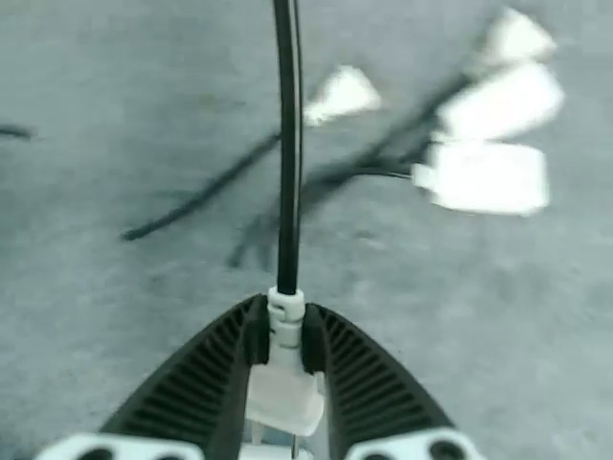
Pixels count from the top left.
What's the z-distance of the plug at (283, 393) from the camera in centimeters?
approximately 13.1 cm

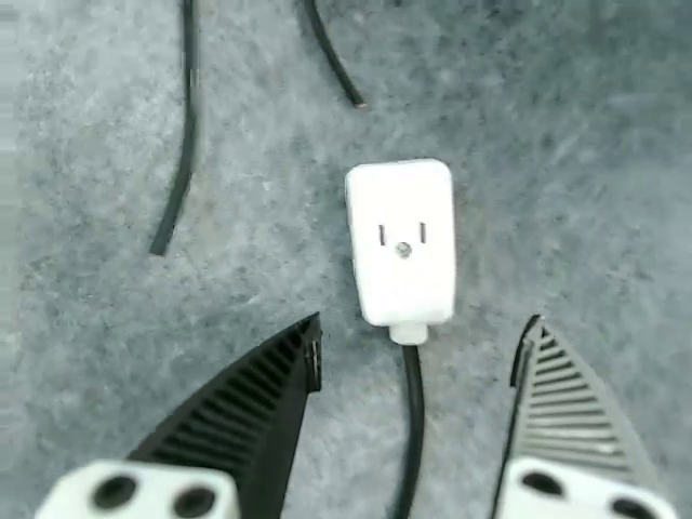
What's the z-distance of the white outlet socket at (400, 243) from the camera in centimeters?
approximately 14.6 cm

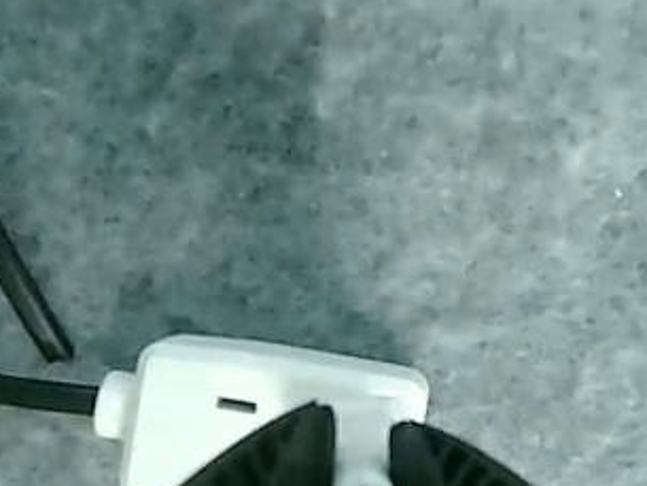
What's the z-distance of the outlet socket at (242, 393) from the camera in centimeters?
approximately 15.6 cm

